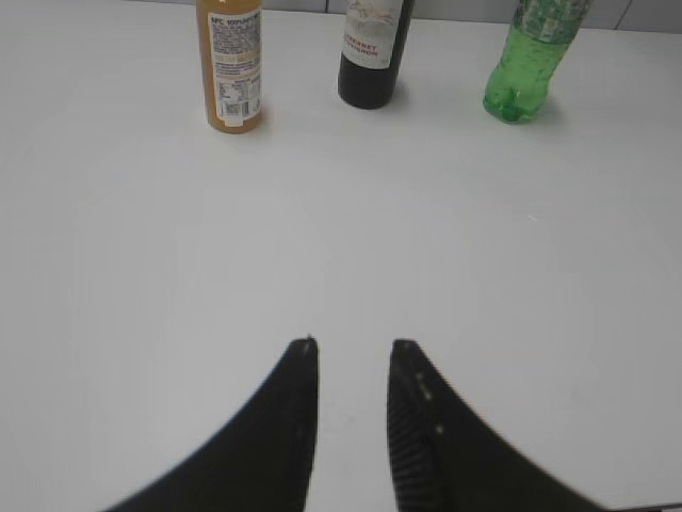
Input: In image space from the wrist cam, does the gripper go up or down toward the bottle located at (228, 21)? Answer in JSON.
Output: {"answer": "up"}
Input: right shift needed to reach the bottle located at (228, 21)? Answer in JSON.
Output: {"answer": false}
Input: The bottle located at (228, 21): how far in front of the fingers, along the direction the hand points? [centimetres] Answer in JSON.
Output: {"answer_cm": 32.6}
